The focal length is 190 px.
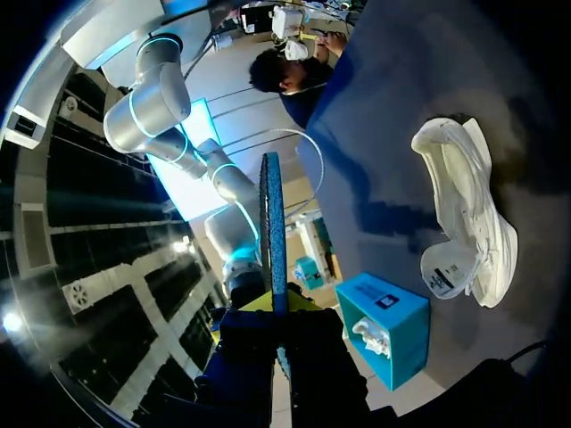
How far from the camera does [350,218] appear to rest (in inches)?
26.45

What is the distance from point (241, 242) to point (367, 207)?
377mm

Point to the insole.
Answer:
[272,215]

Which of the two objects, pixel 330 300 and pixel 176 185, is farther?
pixel 330 300

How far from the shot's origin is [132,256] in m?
3.753

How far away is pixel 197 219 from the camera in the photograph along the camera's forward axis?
203.7 cm

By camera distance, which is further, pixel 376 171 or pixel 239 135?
pixel 239 135

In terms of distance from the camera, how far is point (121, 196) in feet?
12.724

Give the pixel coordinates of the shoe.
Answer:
(468, 224)

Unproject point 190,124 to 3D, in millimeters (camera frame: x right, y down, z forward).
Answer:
(-767, -775, 1280)

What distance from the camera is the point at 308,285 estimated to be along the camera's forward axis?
5.931 feet

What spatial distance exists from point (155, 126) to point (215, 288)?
7921 millimetres

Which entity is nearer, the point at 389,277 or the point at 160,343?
the point at 389,277

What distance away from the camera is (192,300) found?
5.641 metres

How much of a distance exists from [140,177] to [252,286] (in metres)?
6.725

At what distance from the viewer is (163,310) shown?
4137mm

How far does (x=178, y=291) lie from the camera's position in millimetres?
5137

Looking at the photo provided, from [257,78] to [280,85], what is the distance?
11.7cm

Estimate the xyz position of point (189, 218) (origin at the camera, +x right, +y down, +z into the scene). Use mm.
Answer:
(-939, -5, 1724)
